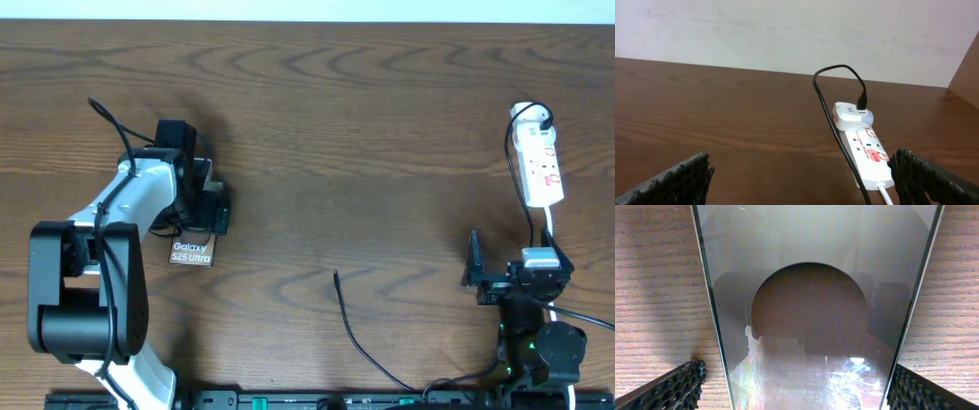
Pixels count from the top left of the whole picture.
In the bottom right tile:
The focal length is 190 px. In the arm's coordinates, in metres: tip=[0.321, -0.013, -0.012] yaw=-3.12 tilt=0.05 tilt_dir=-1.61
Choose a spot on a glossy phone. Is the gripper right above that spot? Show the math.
Glossy phone: at (808, 290)
Spot straight below the gripper: (796, 373)
Error right in the picture ≈ 0.004 m
Error up in the picture ≈ 0.046 m
Picture right, in the arm's axes = (cos(yaw), sin(yaw)) = (cos(-3.12), sin(-3.12)) = (-1.000, -0.022)
Picture up, in the arm's axes = (-sin(yaw), cos(yaw)) = (0.022, -1.000)
Move = error right × picture right + error up × picture up = 0.004 × (-1.000, -0.022) + 0.046 × (0.022, -1.000) = (-0.003, -0.046) m
New position = tip + move = (0.321, -0.013) + (-0.003, -0.046) = (0.318, -0.059) m
Length of the move = √((-0.003)² + (-0.046)²) = 0.046 m
Lined up (within 0.02 m)? 0.046 ≥ 0.02, so no
